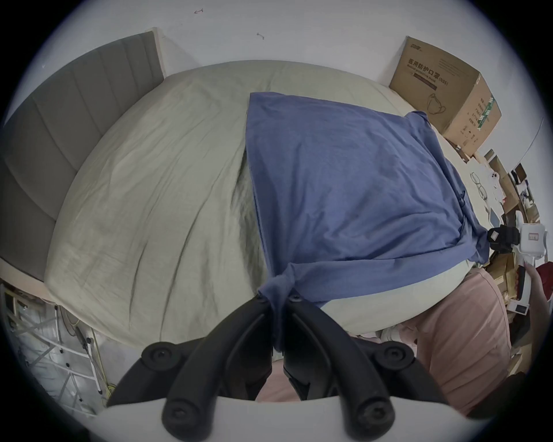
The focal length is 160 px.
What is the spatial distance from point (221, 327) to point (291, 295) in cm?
4.5

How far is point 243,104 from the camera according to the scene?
30.7 cm

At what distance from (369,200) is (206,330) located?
0.243 meters

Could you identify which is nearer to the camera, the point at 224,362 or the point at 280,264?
the point at 224,362

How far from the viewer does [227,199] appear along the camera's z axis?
0.633 ft

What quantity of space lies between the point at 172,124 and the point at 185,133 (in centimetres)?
7.4

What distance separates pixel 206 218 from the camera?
180 millimetres

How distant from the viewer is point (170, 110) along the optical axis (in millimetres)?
305

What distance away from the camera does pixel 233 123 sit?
267mm

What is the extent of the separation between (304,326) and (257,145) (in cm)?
24.3

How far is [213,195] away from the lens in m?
0.194

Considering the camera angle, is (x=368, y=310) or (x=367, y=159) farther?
(x=367, y=159)

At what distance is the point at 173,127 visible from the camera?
26.5 cm

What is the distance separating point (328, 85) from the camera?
0.436 meters

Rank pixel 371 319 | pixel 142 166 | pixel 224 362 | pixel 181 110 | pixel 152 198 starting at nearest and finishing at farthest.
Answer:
pixel 224 362 → pixel 371 319 → pixel 152 198 → pixel 142 166 → pixel 181 110

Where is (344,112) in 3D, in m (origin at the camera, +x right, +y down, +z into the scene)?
(0.169, -0.272, 0.327)

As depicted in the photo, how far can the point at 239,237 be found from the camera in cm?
17.3

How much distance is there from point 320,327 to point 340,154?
10.04 inches

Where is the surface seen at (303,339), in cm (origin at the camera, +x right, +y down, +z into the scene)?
(1.3, 5.7, 6.5)

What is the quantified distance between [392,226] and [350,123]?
0.259 m

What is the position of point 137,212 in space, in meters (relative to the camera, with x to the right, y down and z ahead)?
(-0.196, -0.013, 0.177)

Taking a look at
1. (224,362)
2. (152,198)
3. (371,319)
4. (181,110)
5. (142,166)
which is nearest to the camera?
(224,362)
